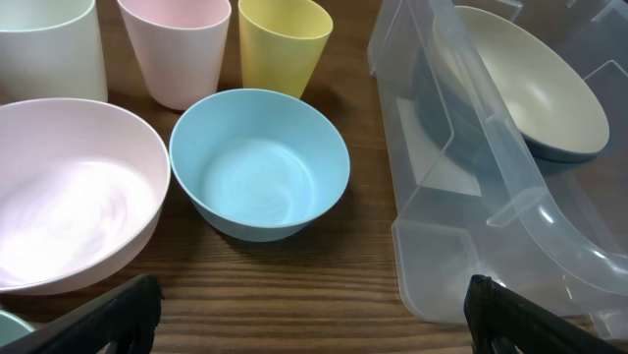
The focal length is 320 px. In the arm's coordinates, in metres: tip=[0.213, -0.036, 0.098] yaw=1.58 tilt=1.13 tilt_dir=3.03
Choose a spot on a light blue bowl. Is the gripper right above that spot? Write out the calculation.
Light blue bowl: pixel (260, 153)
Spot straight below the gripper: (262, 352)
Error right in the image: about -0.018 m
Error up in the image: about 0.146 m
Image right, in the arm's axes = (cos(yaw), sin(yaw)) = (cos(1.58), sin(1.58)) = (-0.009, 1.000)
Image up, in the arm's axes = (-sin(yaw), cos(yaw)) = (-1.000, -0.009)
Move = error right * image right + error up * image up = -0.018 * (-0.009, 1.000) + 0.146 * (-1.000, -0.009) = (-0.146, -0.019) m
Goal = tip + move = (0.213, -0.036) + (-0.146, -0.019) = (0.067, -0.055) m
Distance to move = sqrt((-0.146)^2 + (-0.019)^2) = 0.147 m
Lined up (within 0.02 m)? 0.147 >= 0.02, so no
